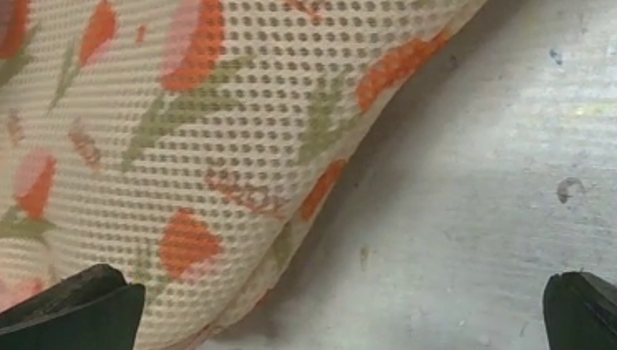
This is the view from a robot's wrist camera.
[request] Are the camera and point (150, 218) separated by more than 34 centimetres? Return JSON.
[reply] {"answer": false}
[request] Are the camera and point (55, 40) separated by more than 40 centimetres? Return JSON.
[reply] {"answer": false}
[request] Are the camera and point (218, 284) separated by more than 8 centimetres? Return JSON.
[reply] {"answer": true}
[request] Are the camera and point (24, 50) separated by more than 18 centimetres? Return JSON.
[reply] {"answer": true}
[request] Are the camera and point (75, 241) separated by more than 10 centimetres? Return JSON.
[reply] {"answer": true}
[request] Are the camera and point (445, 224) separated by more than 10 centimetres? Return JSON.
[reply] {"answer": true}
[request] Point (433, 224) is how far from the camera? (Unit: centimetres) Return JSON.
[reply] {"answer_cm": 18.6}
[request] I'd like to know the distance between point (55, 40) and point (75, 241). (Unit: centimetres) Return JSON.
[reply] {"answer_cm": 6.8}
